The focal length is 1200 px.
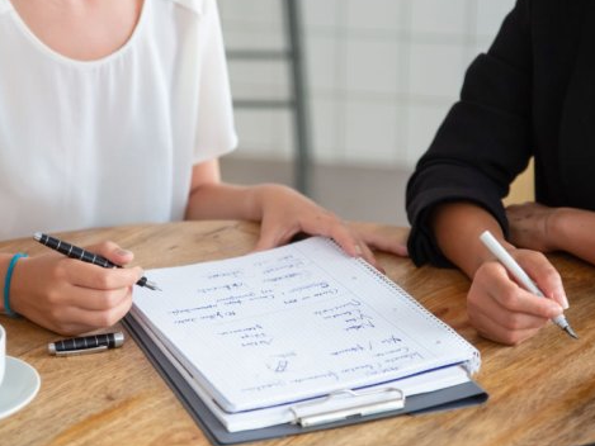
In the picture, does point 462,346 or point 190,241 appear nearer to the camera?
point 462,346

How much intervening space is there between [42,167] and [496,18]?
8.44 ft

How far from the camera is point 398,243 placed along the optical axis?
5.21 ft

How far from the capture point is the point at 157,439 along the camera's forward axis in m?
1.09

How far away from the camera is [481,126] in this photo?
67.3 inches

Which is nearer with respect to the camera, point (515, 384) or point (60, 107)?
point (515, 384)

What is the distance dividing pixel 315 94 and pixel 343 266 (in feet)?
9.37

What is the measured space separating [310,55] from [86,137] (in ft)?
8.22

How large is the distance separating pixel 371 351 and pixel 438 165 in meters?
0.50

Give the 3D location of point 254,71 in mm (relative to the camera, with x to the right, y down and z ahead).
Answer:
(-154, -541, 4269)

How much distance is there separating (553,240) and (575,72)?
25 cm

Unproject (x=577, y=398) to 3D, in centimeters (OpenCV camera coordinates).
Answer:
(27, 17, 118)

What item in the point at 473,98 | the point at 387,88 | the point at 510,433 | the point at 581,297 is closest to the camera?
the point at 510,433

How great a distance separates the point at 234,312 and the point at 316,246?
25 cm

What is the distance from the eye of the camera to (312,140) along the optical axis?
432 cm

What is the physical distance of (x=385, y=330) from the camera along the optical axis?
1281mm

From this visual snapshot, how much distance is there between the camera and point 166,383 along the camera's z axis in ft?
3.94

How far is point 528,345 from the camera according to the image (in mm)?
1304

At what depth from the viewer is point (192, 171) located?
1984 millimetres

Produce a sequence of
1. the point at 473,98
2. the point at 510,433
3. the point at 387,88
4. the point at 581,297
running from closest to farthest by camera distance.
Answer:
the point at 510,433
the point at 581,297
the point at 473,98
the point at 387,88

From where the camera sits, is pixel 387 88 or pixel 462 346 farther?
pixel 387 88

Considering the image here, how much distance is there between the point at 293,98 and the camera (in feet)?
12.1

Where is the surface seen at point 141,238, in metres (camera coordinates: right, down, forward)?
(-0.21, 0.02, 1.61)
